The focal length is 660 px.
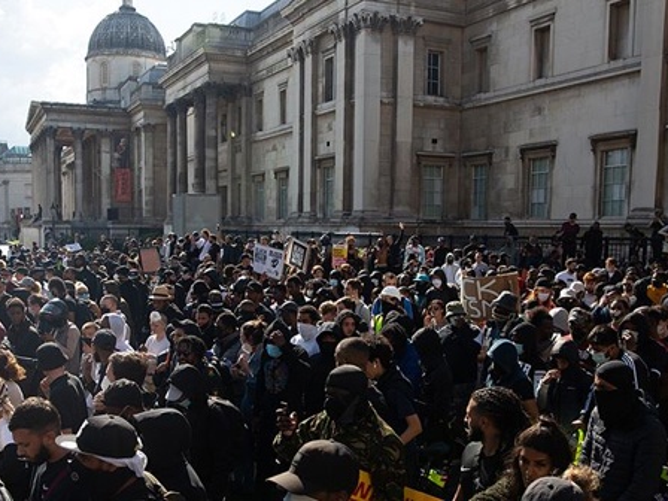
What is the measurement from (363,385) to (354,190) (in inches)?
931

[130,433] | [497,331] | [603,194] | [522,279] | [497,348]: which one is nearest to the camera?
[130,433]

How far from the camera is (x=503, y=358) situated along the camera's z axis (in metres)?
5.72

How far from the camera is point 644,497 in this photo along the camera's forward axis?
414cm

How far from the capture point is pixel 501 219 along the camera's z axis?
27557mm

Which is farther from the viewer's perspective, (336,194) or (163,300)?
(336,194)

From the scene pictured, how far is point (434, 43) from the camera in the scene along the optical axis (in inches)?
1125

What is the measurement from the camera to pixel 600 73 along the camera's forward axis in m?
23.5

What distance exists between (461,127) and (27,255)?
18.8 metres

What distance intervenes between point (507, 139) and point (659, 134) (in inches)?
266

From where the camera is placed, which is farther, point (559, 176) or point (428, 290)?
point (559, 176)

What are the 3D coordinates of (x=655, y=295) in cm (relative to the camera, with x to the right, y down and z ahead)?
(526, 75, 1131)

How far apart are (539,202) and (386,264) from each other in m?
9.35

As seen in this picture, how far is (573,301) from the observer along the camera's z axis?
400 inches

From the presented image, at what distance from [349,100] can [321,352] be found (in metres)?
22.4

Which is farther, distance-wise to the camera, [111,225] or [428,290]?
[111,225]

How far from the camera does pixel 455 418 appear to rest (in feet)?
23.6

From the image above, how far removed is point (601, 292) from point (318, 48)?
21771mm

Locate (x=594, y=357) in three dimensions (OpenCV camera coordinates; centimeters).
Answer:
(227, 93, 600)

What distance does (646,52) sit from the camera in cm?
2171

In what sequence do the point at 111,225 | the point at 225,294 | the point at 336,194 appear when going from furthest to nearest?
the point at 111,225, the point at 336,194, the point at 225,294

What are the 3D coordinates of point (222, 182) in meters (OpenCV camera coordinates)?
(-7.26, -4.43, 43.00)

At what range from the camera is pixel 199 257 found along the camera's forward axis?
21.1 m
